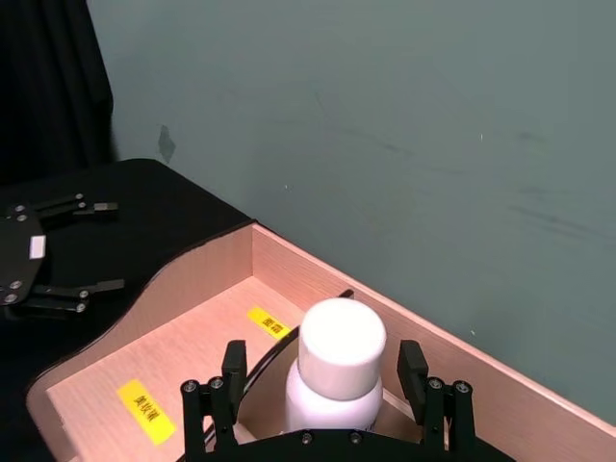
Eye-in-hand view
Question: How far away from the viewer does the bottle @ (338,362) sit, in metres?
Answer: ~0.141m.

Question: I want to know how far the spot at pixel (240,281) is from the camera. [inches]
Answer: ~13.3in.

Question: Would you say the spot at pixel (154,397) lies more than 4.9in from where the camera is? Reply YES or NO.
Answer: YES.

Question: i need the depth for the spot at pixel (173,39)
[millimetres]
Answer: ~601mm.

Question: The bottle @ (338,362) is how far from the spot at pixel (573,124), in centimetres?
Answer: ~26.0cm.

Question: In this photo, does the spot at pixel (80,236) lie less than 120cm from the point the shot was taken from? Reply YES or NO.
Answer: YES.

